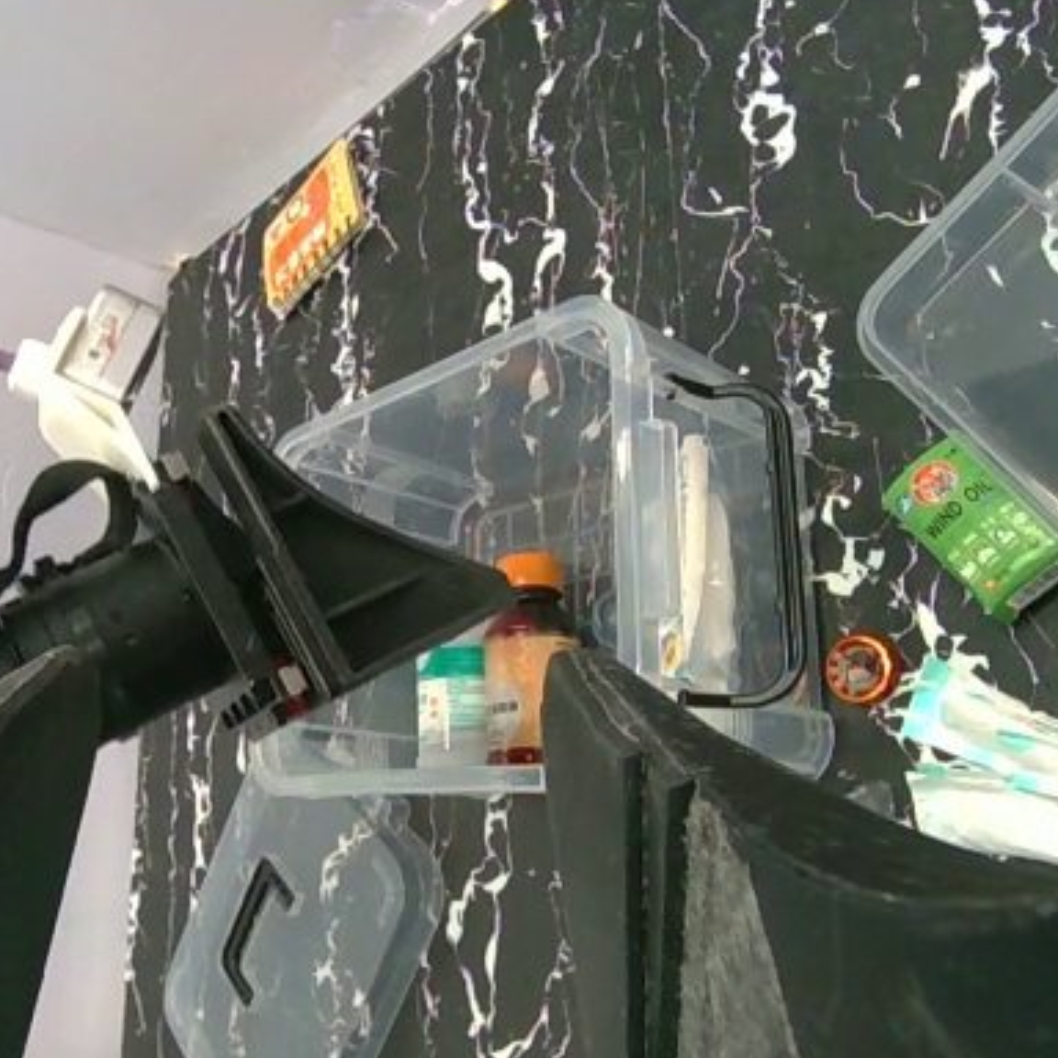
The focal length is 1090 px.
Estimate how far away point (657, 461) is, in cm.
33.9
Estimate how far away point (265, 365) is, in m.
0.78
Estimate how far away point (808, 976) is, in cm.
6.5
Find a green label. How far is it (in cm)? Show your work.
Position in the image: (946, 497)
Opposite edges: (912, 464), (1041, 593)
Apparent size = sqrt((1041 - 912)**2 + (593 - 464)**2) = 182 px
Actual size ~ 5.8 cm
Distance from the camera = focal length * actual size / apparent size = 1090 * 5.8 / 182 = 34.7 cm
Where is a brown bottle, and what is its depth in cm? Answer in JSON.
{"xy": [524, 635], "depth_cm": 47.2}
